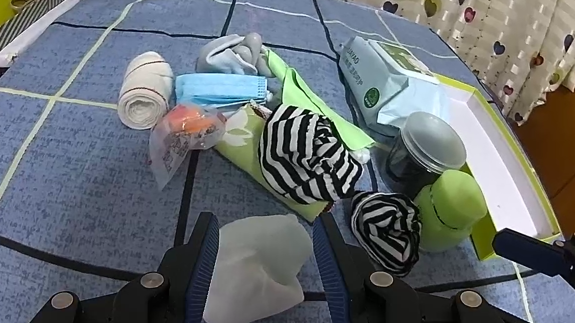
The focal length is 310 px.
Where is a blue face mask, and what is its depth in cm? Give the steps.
Location: (216, 91)
Endpoints: (175, 90), (266, 90)
Size in the image = 266 − 175 = 91 px
Actual size ≈ 8.3 cm
Distance from the camera = focal length × actual size ÷ size in the image = 310 × 8.3 ÷ 91 = 28.3 cm
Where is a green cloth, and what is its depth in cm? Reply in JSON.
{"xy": [296, 93], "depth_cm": 26.0}
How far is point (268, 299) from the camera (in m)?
0.16
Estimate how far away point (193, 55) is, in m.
0.36
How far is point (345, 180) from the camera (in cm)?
21.5
